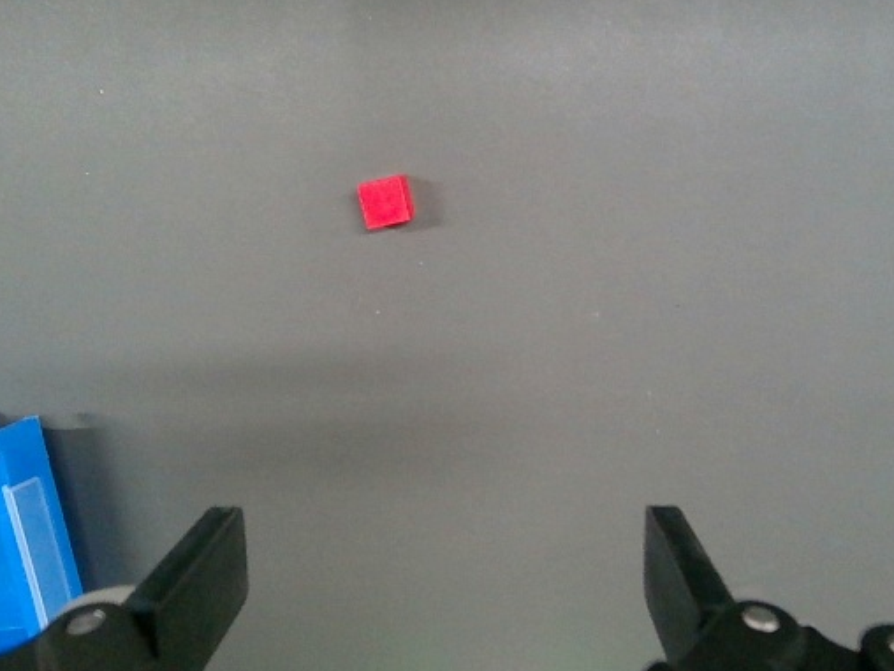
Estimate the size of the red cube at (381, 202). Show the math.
Actual size ~ 4.3 cm
Edges: (361, 207), (411, 197)
Size in the image = sqrt((411 - 361)**2 + (207 - 197)**2) = 51 px
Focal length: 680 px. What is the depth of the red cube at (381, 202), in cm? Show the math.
Depth = focal length * actual size / size in the image = 680 * 4.3 / 51 = 57.3 cm
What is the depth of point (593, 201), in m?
0.58
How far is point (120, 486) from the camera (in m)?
0.64
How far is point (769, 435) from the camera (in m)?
0.61
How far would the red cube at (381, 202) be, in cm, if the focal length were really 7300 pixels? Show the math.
Depth = focal length * actual size / size in the image = 7300 * 4.3 / 51 = 615.5 cm
